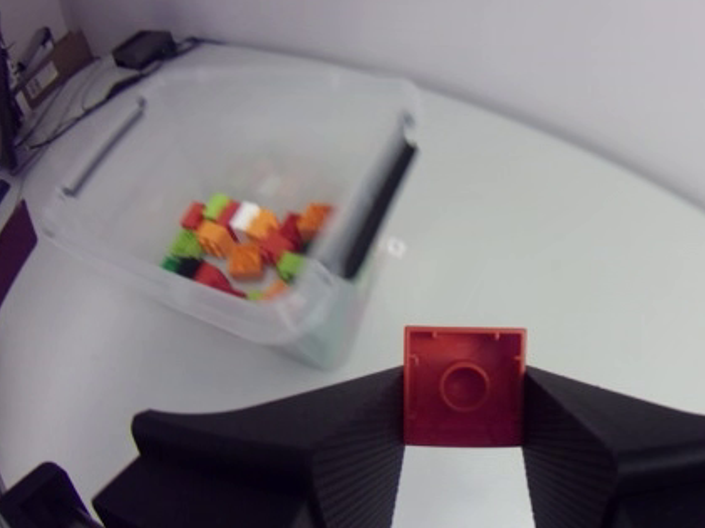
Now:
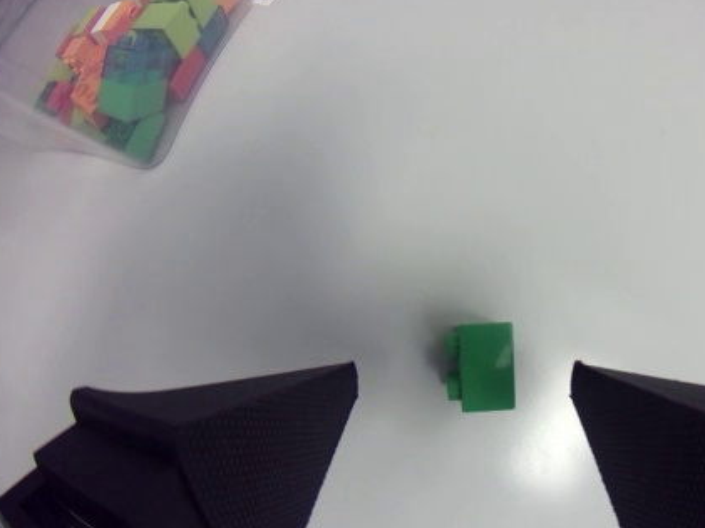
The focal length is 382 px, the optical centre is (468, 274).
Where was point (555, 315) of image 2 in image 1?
hidden
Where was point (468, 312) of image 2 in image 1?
hidden
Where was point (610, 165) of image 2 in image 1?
[624, 378]
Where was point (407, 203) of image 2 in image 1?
hidden
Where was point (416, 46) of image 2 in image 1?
[515, 310]
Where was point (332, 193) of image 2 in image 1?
hidden
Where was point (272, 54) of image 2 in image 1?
[419, 304]
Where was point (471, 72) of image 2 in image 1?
[548, 330]
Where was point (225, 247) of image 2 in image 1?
hidden
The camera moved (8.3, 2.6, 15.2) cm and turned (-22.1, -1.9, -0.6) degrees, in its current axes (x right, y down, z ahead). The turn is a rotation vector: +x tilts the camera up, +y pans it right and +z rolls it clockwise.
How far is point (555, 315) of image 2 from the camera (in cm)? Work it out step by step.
Match in image 1: hidden, so can't triangulate
Depth by eye ≈ 16.6 cm
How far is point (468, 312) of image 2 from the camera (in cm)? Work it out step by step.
Match in image 1: hidden, so can't triangulate
Depth by eye ≈ 16.3 cm
